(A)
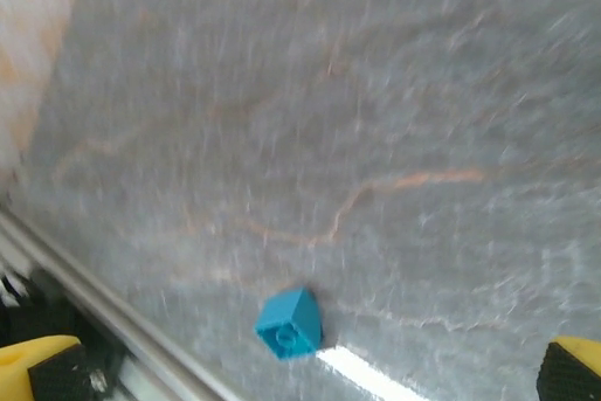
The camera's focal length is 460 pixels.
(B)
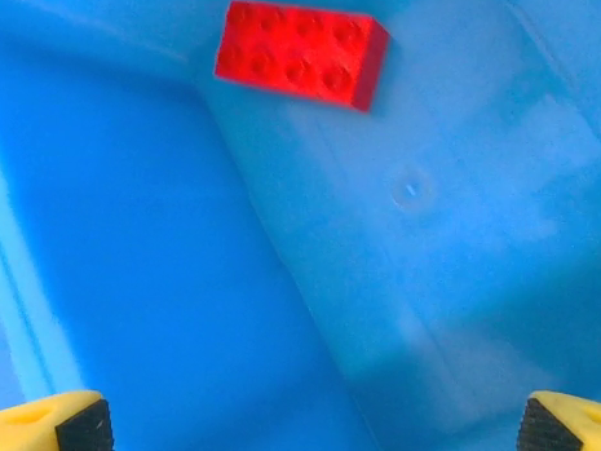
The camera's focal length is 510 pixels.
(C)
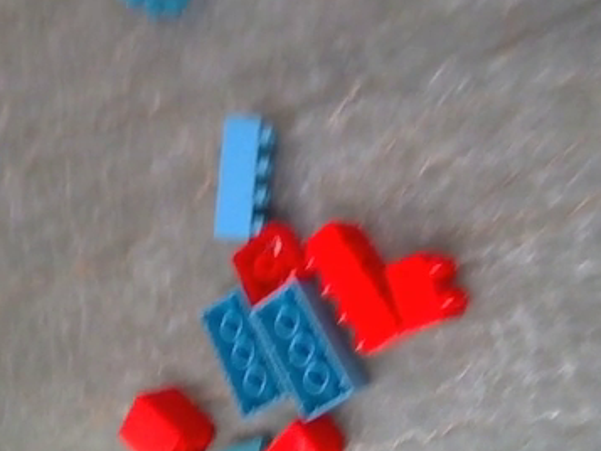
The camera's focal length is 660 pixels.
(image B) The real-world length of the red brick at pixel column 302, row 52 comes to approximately 6.5 cm.
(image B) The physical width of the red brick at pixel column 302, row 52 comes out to 3.3 cm.
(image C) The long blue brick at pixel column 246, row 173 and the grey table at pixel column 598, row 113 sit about 17.0 cm from each other.
